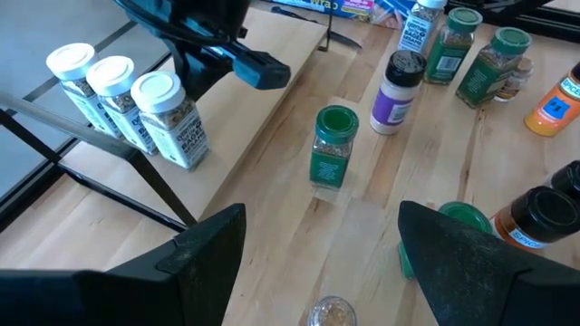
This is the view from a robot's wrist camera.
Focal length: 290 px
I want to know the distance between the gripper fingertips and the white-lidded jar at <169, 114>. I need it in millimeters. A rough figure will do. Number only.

207

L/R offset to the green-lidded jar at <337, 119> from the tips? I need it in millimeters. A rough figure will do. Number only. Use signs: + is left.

-36

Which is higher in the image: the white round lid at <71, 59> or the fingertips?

The white round lid at <71, 59>.

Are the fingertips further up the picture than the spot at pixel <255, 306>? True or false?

True.

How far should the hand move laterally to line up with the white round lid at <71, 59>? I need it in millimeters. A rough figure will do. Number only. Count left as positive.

230

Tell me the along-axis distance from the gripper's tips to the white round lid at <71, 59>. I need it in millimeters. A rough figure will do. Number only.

209

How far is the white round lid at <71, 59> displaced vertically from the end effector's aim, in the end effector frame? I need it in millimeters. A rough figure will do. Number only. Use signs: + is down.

-56

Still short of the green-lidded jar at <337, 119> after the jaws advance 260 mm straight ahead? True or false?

False.

